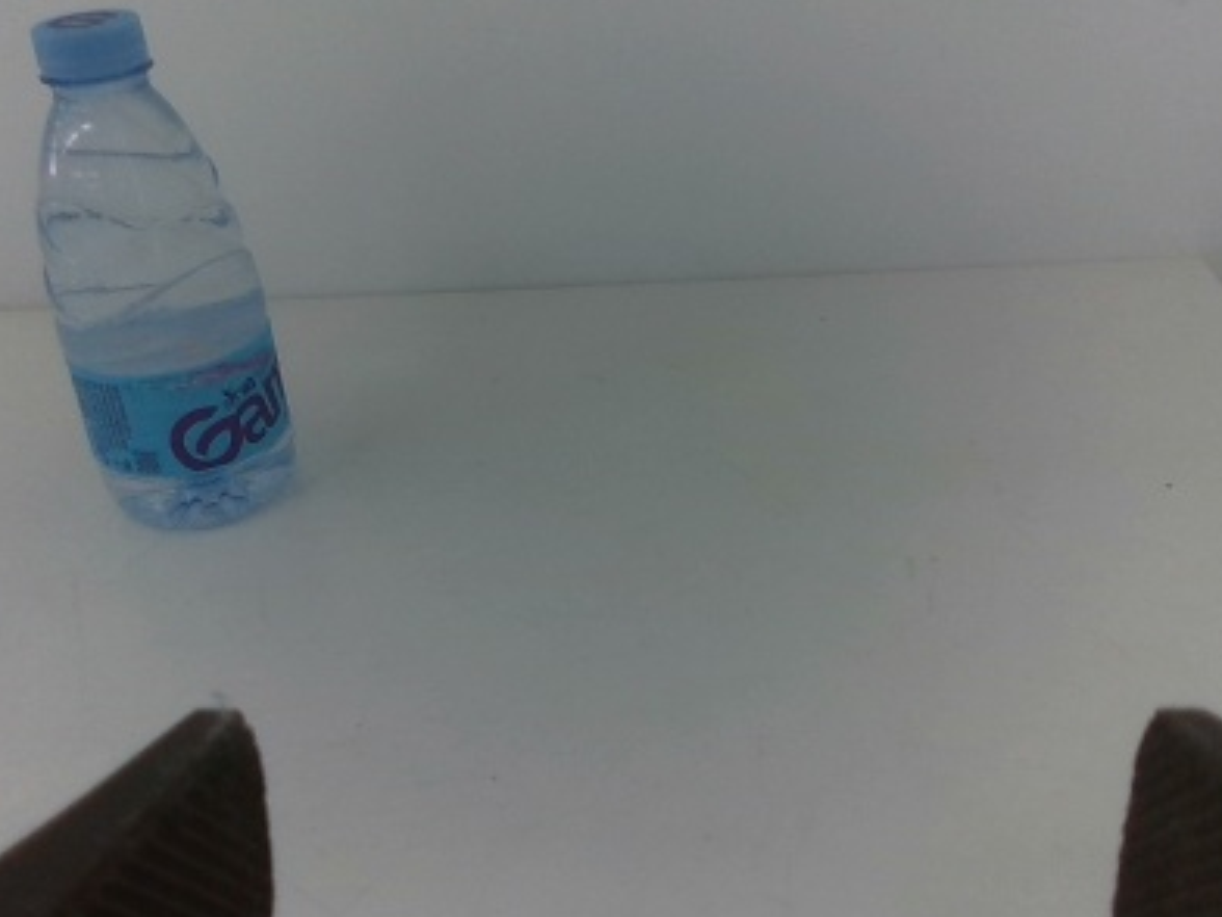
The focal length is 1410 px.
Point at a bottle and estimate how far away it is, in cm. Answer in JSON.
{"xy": [154, 279], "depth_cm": 44.2}
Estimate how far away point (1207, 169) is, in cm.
61.4
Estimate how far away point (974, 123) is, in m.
0.61
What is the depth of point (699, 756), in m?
0.37
